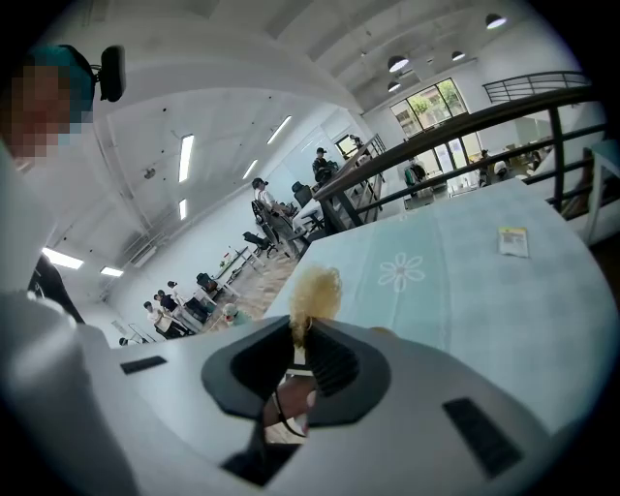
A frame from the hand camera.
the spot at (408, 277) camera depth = 1.2 feet.
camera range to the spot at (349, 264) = 2.0 feet.
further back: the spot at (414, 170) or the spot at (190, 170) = The spot at (414, 170).
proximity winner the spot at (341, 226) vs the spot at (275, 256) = The spot at (341, 226).
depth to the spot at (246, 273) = 14.8 feet.
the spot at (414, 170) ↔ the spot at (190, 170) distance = 23.6 feet.
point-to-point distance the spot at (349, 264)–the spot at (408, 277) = 0.8 feet.
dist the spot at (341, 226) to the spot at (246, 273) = 13.7 feet.
